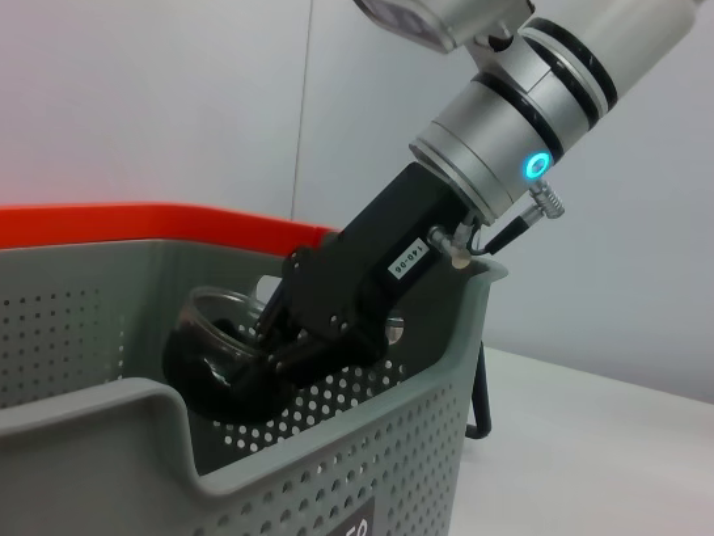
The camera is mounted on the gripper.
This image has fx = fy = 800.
Can you tell me whether the spot at pixel (106,416) or the spot at pixel (9,232) is closer to the camera?
(A) the spot at pixel (9,232)
(B) the spot at pixel (106,416)
B
Looking at this photo, is the spot at pixel (96,317) or the spot at pixel (342,440) farther from where the picture was taken?
(A) the spot at pixel (342,440)
(B) the spot at pixel (96,317)
B
which one is more distant the spot at pixel (43,443) or the spot at pixel (355,332)
(A) the spot at pixel (355,332)
(B) the spot at pixel (43,443)
A
